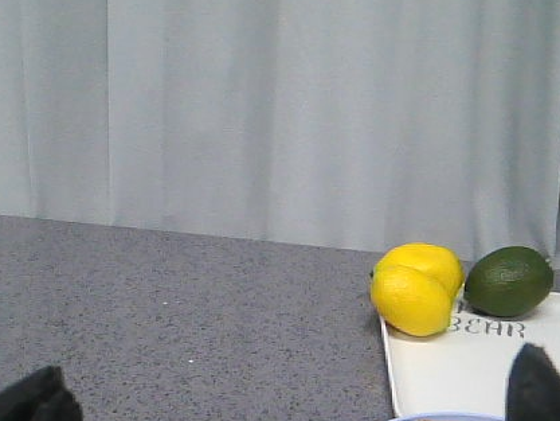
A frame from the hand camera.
How wide is the lemon at pixel (408,297), so I know how far to open the claw?
(a) 13.0 cm
(b) 22.7 cm
(c) 7.4 cm
(d) 4.3 cm
Answer: c
How far is the lemon at pixel (408,297) from where the picture was taken?
(a) 57.2 cm
(b) 28.1 cm
Answer: a
